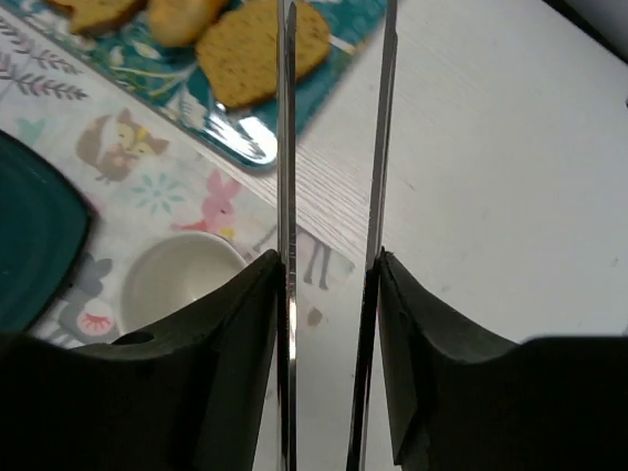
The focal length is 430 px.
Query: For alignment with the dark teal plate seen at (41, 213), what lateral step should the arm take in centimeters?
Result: Left: 23.5 cm.
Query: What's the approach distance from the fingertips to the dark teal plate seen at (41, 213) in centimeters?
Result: Approx. 12.8 cm.
